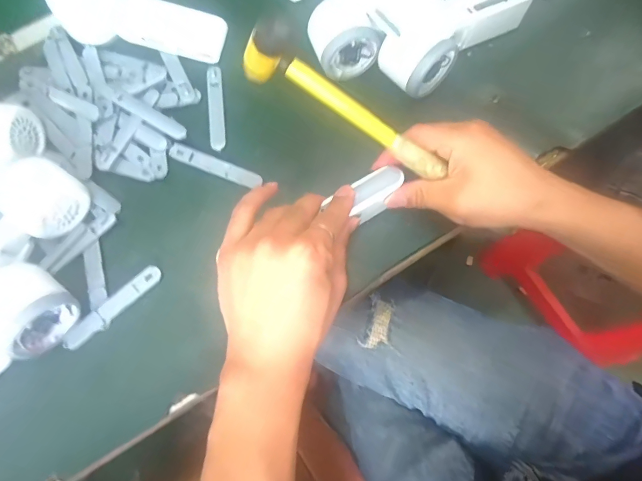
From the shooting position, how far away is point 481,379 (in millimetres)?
408

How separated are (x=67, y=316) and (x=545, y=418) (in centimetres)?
44.5

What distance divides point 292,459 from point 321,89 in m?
0.249

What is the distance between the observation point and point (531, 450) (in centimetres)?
39.8

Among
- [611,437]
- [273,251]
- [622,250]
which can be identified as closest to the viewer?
[273,251]

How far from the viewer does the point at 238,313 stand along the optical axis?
27.3 cm

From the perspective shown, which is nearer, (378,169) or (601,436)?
(378,169)

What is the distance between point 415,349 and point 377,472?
145mm

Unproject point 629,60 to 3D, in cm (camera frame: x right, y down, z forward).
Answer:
(32.1, -18.7, 42.6)

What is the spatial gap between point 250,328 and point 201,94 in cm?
25.6

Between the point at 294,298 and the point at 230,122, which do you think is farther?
the point at 230,122

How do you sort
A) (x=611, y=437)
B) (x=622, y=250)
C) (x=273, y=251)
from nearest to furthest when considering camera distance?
(x=273, y=251) < (x=622, y=250) < (x=611, y=437)

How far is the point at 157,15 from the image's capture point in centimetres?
40.6

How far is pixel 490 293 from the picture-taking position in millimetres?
1041

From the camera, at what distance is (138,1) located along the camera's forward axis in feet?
1.318

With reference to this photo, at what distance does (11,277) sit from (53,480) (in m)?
0.161

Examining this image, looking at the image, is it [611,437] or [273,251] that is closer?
[273,251]

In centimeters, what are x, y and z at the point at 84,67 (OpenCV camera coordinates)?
(-23.7, -17.4, 41.2)

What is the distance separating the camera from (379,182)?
0.341 m

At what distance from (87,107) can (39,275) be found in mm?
161

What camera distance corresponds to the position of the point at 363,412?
0.477m

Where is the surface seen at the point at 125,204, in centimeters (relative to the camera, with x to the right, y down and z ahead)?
(-18.2, -3.4, 38.3)

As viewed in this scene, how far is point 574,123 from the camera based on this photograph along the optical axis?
38.2 centimetres
